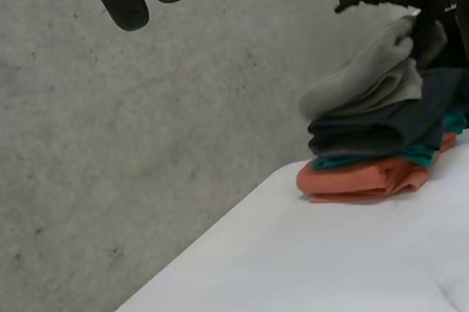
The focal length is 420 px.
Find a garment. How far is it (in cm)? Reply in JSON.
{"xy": [381, 132], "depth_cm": 58.2}
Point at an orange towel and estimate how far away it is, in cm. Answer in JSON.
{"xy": [374, 180], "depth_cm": 57.8}
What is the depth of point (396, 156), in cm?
59.5
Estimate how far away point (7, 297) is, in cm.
53.8
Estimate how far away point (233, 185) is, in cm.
87.6
